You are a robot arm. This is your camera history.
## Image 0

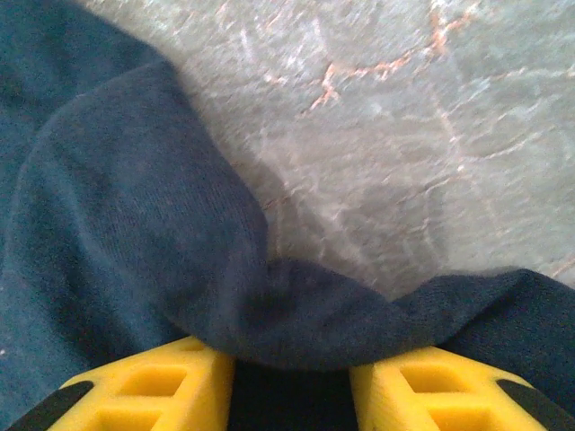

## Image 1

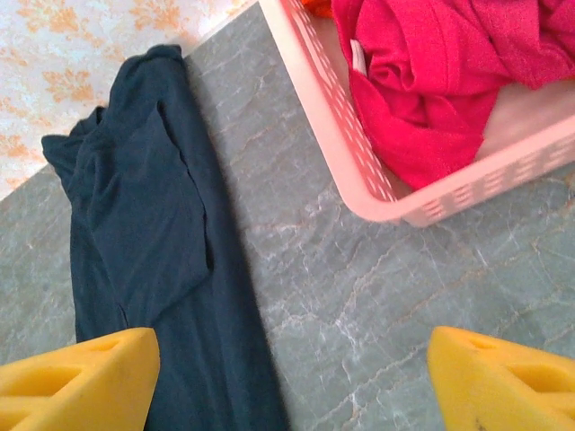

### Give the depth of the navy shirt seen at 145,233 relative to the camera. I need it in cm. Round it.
32

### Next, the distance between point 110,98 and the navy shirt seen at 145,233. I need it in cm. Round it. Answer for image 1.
15

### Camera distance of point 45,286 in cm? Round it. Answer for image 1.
40

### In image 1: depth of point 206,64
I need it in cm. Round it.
35

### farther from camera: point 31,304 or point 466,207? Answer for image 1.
point 31,304

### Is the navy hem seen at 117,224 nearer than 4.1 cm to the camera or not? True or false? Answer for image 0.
false

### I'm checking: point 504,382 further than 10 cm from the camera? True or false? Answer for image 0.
false

